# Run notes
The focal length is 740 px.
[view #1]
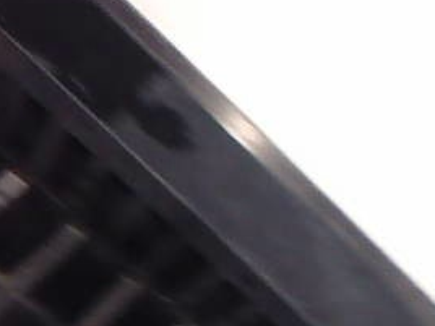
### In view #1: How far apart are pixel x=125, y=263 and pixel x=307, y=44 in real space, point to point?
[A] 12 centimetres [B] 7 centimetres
A

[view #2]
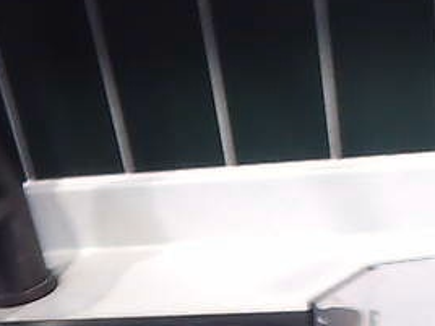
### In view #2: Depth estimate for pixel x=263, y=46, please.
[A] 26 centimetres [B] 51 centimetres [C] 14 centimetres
B

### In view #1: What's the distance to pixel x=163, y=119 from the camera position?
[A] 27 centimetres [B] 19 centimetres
A

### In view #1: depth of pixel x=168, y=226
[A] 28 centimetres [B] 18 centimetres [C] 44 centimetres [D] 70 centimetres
A

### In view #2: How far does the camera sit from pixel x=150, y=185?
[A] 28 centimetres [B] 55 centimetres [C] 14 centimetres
B

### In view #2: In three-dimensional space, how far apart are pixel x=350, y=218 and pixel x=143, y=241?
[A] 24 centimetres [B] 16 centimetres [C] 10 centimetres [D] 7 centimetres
B

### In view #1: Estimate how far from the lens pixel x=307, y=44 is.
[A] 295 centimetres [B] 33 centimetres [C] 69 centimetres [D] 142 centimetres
B

